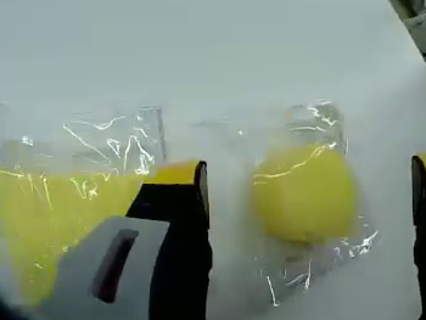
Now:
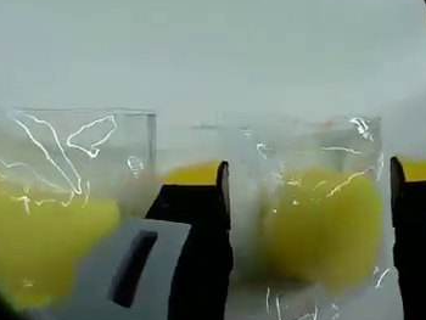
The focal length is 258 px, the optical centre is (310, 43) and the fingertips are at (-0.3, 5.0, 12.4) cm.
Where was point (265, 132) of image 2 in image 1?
[249, 126]
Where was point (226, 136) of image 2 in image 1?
[219, 131]
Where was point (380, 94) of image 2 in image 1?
[358, 86]
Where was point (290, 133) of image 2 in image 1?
[274, 125]
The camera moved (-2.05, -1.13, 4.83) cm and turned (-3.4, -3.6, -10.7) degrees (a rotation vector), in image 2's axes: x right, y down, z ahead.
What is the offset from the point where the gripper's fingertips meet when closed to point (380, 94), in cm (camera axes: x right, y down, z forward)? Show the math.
Match in image 1: (358, 86)
Lens distortion: too large to triangulate
Depth ~ 27.4 cm
Right of the camera ~ 7.7 cm
Down from the camera ~ 5.6 cm
From the fingertips = (right, down, depth) - fingertips = (7.7, 5.6, 27.4) - (-0.3, 5.0, 12.4) = (8.0, 0.6, 15.0) cm
Between the fingers? no
